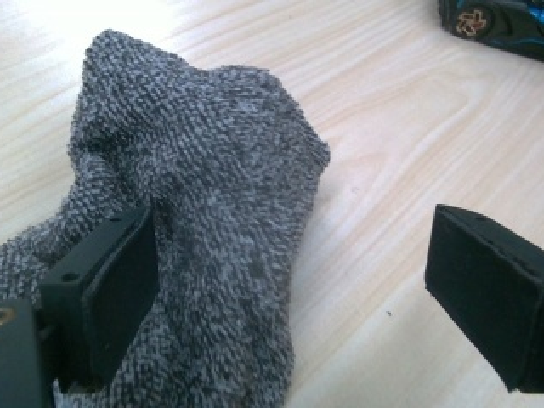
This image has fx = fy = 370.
Give me the depth of point 165,369.

About 9.1 cm from the camera.

Work out how far the crumpled grey knitted sock at 209,196 is from the camera's viewpoint.

It's 9.7 cm away.

how far apart point 470,165 and the crumpled grey knitted sock at 209,196

roughly 15.5 cm

10 cm — is the car at 539,29 closer than that to the camera?

no

In this picture, how far from the camera is point 11,104?

That's 17.7 cm.

How far away from the viewer does point 470,165 sit?

Its depth is about 19.5 cm.

